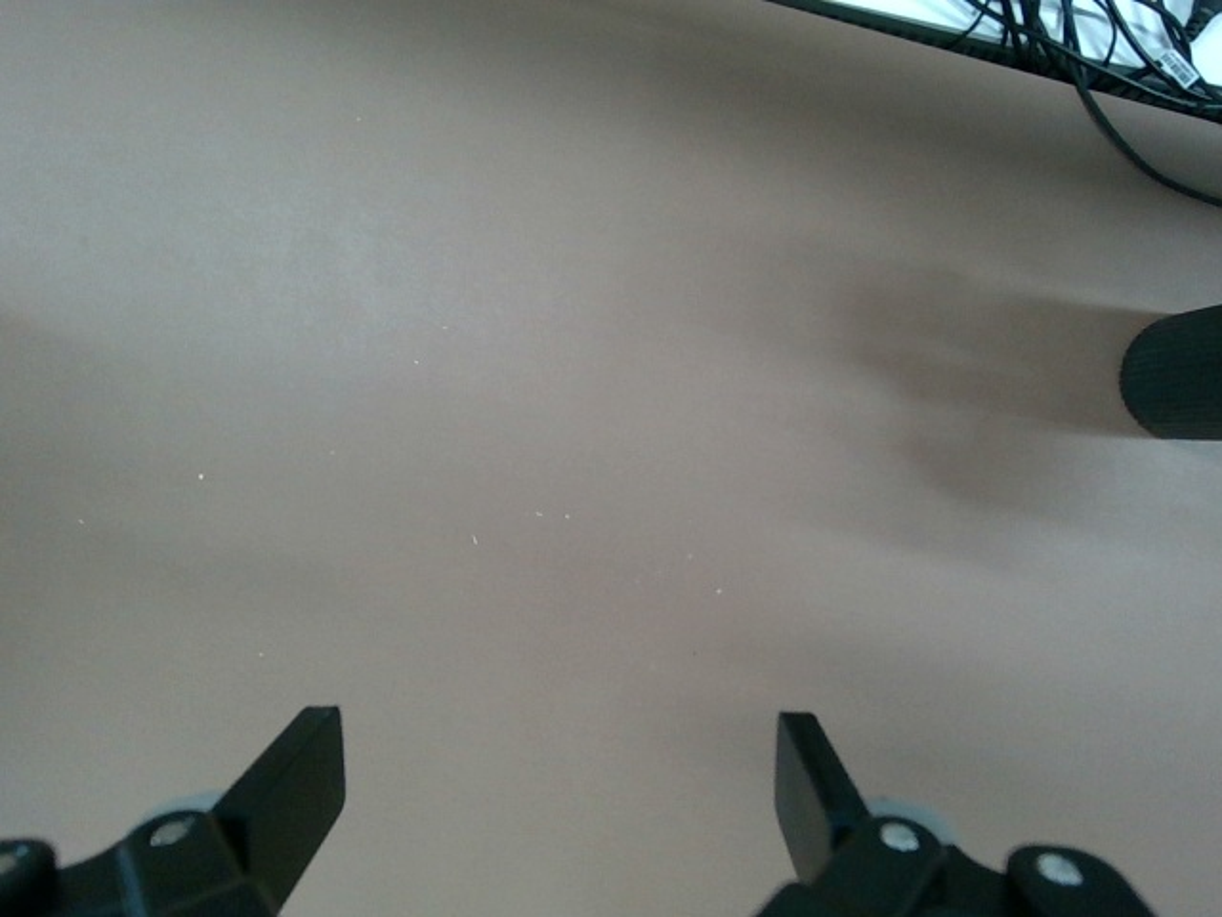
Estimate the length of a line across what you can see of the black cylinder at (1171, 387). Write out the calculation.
Real span ≈ 8.8 cm
Opposite edges: (1171, 316), (1171, 438)
Apparent span = 438 - 316 = 122 px
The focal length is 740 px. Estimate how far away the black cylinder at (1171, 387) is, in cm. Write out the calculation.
Depth = focal length * real span / apparent span = 740 * 8.8 / 122 = 53.4 cm
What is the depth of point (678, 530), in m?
0.57
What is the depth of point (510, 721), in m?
0.58
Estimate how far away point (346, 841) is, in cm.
58.9
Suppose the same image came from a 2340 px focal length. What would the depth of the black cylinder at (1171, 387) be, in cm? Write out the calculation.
Depth = focal length * real span / apparent span = 2340 * 8.8 / 122 = 168.8 cm
